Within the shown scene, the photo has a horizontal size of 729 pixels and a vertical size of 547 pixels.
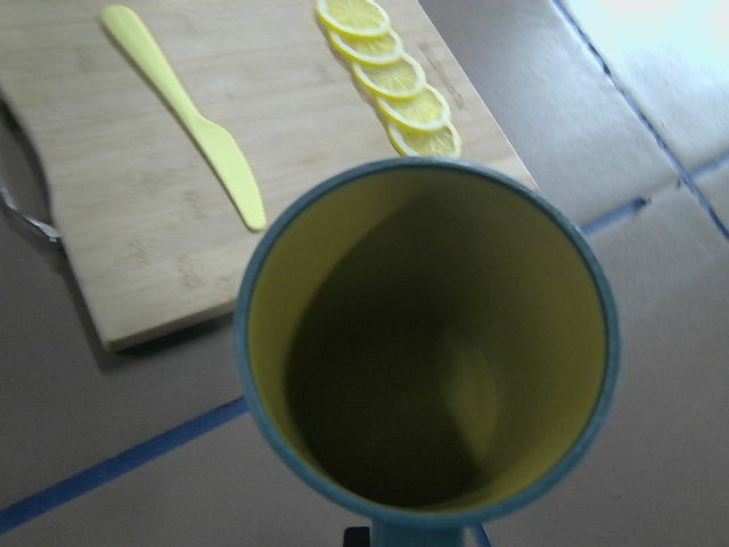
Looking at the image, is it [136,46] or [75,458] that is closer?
[75,458]

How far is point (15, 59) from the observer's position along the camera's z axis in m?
0.293

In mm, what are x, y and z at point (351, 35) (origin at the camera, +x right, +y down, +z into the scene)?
(-10, -172, 378)

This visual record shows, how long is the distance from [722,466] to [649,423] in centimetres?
6.3

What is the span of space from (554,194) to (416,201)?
0.320 meters

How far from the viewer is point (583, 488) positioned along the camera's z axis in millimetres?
322

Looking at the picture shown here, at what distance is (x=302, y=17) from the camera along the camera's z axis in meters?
0.381

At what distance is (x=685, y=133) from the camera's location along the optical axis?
51.4 centimetres

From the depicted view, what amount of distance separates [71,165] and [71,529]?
0.177 meters

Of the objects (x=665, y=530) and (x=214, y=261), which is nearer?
(x=214, y=261)

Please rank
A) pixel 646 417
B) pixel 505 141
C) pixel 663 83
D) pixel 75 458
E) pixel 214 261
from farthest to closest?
pixel 663 83 > pixel 505 141 > pixel 646 417 > pixel 214 261 > pixel 75 458

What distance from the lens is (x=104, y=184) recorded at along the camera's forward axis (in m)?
0.279

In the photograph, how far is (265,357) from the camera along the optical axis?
4.88 inches

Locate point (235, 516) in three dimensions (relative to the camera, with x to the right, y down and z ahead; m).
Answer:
(-0.063, 0.116, 0.255)

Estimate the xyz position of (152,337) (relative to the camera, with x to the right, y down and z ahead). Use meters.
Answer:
(-0.107, 0.031, 0.267)

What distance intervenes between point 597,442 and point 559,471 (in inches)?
10.65

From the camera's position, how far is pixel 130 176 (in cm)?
28.4

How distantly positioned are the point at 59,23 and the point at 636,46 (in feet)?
1.716

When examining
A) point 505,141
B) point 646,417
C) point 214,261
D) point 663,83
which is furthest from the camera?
point 663,83

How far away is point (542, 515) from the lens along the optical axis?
0.307 meters

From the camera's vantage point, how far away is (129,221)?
27.5 cm

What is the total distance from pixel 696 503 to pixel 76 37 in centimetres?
48.4

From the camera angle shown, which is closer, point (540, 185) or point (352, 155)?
point (352, 155)
